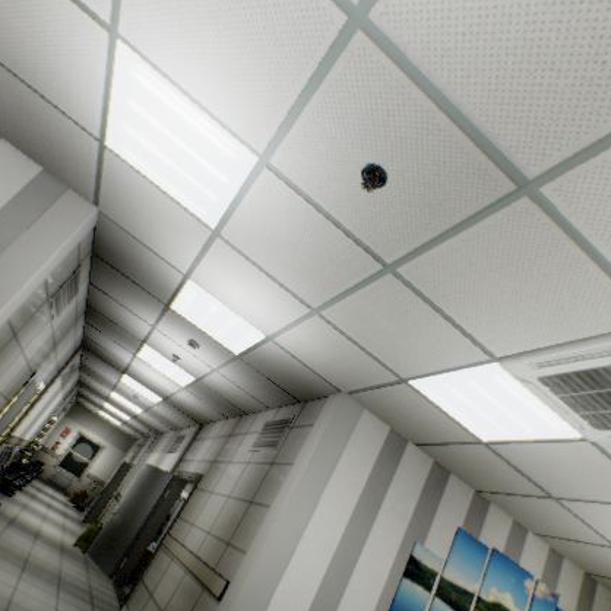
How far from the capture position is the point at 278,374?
5374 mm

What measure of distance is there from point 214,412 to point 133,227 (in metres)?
5.07

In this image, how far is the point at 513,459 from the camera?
422 cm

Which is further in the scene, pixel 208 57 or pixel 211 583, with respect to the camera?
pixel 211 583

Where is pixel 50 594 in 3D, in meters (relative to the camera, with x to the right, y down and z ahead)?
(-3.04, 3.45, 5.15)

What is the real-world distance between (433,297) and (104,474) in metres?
20.2

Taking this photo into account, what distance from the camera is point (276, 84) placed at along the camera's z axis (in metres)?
2.35

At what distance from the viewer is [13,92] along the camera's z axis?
3.47 meters

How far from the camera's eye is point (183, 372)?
7255 millimetres

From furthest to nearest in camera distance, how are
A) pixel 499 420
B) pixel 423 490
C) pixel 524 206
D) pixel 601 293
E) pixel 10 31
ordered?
1. pixel 423 490
2. pixel 499 420
3. pixel 10 31
4. pixel 601 293
5. pixel 524 206

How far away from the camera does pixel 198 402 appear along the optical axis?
8.46m

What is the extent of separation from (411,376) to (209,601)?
2921 millimetres

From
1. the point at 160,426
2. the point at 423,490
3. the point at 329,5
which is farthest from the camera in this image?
the point at 160,426

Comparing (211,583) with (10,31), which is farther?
(211,583)

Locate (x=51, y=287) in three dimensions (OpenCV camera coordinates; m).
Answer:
(-2.55, -0.16, 4.64)

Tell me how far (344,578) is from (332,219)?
3.46 metres

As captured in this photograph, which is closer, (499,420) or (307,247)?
(307,247)

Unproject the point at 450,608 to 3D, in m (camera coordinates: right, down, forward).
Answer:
(1.53, 3.22, 4.70)

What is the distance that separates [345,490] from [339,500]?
0.39ft

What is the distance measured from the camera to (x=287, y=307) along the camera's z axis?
402 centimetres

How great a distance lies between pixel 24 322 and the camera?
14.9 ft

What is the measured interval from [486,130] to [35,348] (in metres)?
5.73

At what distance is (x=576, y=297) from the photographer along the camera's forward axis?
248 centimetres
